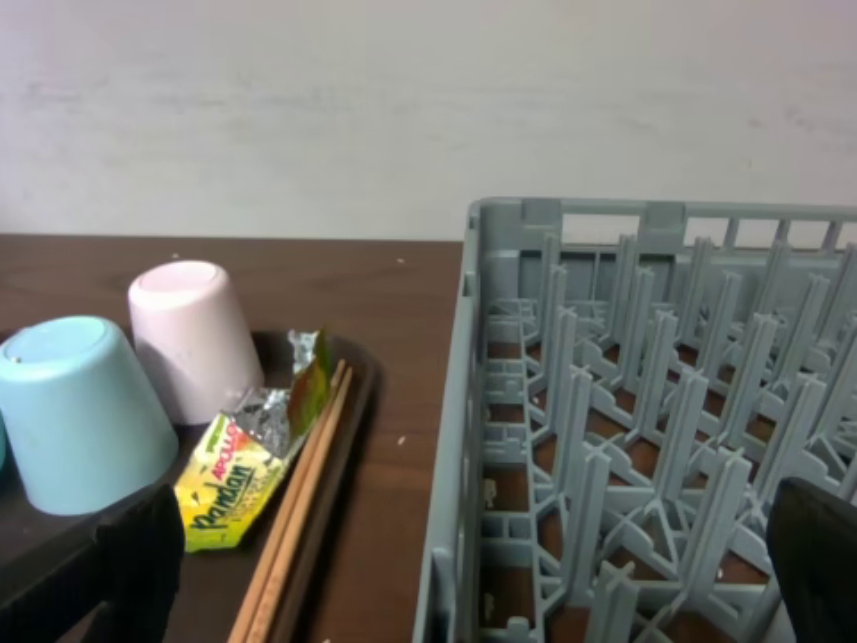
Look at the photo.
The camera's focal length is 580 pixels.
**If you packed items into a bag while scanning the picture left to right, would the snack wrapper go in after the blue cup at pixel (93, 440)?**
yes

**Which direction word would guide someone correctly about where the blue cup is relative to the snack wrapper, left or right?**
left

